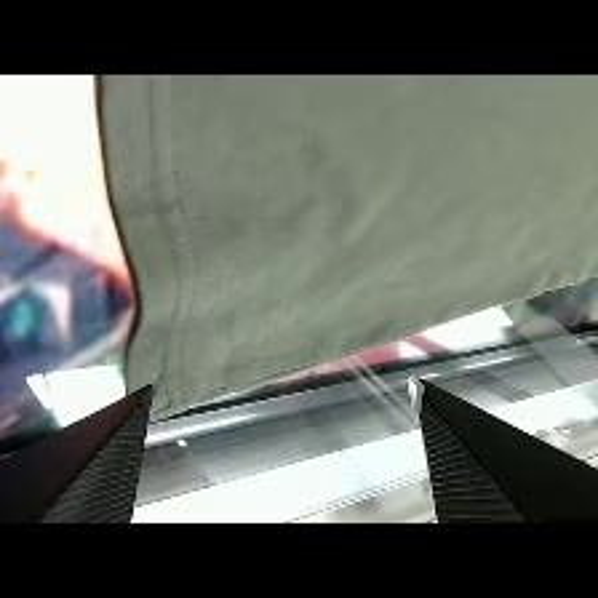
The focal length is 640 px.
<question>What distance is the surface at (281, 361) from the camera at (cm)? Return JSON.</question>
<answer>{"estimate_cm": 26.4}</answer>
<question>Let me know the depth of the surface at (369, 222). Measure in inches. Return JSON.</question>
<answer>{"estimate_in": 9.6}</answer>
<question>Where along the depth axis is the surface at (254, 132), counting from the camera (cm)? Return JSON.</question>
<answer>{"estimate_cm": 19.7}</answer>
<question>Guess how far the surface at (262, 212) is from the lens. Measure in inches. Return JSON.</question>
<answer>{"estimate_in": 8.5}</answer>
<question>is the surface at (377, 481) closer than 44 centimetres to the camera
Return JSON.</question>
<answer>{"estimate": true}</answer>
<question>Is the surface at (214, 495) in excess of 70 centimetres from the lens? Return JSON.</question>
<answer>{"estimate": false}</answer>
